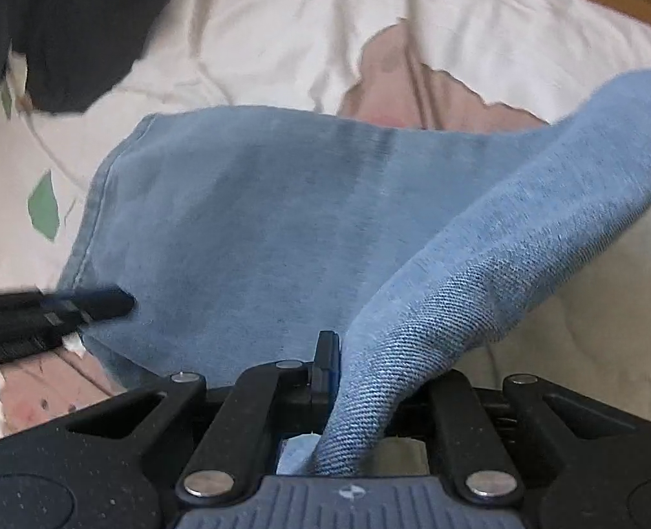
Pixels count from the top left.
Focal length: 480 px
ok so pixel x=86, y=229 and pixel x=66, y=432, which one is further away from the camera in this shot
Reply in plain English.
Pixel x=86, y=229 is further away.

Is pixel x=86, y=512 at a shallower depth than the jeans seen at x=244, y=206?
yes

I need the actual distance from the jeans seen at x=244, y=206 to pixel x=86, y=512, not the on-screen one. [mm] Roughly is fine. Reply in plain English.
~324 mm

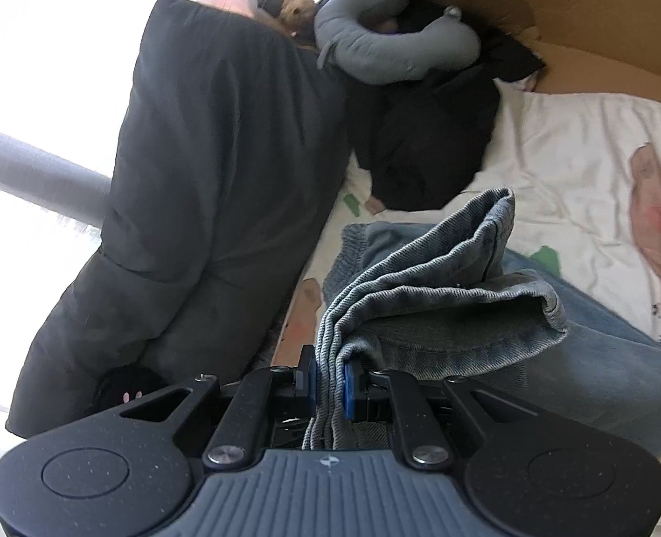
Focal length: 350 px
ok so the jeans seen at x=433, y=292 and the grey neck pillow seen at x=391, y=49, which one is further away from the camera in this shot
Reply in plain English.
The grey neck pillow is further away.

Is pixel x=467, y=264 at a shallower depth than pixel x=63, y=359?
yes

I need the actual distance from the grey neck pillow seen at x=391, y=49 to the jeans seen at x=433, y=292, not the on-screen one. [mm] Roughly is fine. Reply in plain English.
~494 mm

